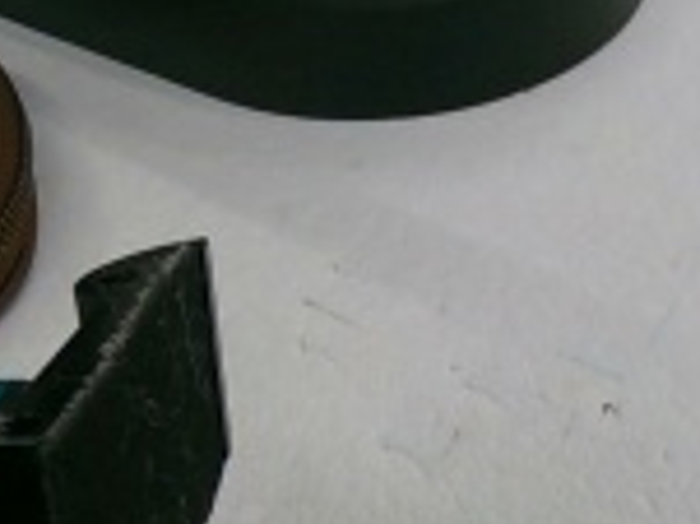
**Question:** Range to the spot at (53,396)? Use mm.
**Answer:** 81 millimetres.

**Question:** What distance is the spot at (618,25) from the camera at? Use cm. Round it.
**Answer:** 26 centimetres.

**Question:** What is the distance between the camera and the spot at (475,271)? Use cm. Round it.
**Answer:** 21 centimetres.

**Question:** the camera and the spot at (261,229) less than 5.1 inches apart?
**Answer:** No.

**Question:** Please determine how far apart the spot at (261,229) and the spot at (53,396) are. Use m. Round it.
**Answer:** 0.14 metres.

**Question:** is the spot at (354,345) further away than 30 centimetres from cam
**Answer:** No.

